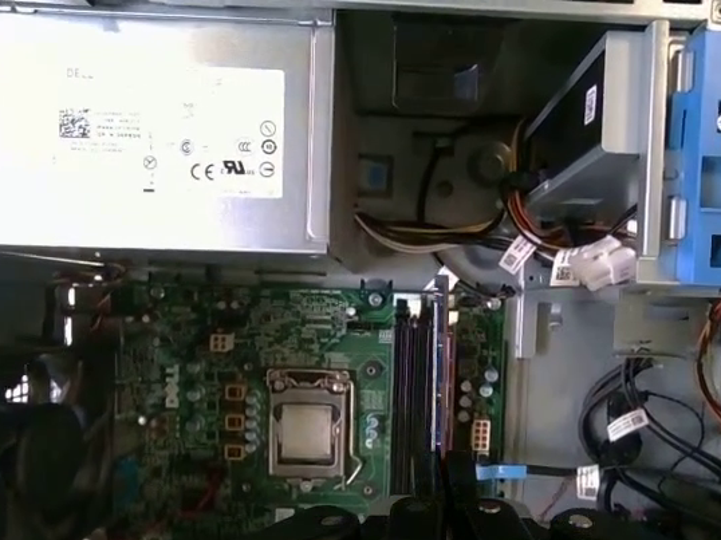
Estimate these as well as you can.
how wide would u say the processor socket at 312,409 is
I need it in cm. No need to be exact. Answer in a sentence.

To grasp the processor socket at 312,409, the gripper must open about 5 centimetres.

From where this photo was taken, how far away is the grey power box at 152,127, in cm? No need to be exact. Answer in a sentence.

The camera sees the grey power box at 152,127 at a depth of 18 centimetres.

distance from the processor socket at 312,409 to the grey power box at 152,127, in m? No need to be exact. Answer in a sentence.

The distance from the processor socket at 312,409 to the grey power box at 152,127 is 0.19 metres.

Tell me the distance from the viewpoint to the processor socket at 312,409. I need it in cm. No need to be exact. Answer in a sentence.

The range from the camera to the processor socket at 312,409 is 32 centimetres.

